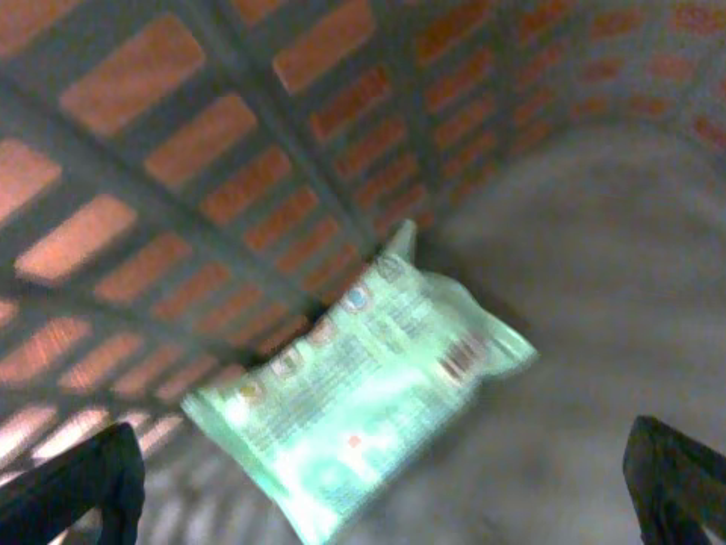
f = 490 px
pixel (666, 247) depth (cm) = 22
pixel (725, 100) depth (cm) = 19
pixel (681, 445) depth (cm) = 8
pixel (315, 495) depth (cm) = 21
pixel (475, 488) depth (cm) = 21
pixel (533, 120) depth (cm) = 22
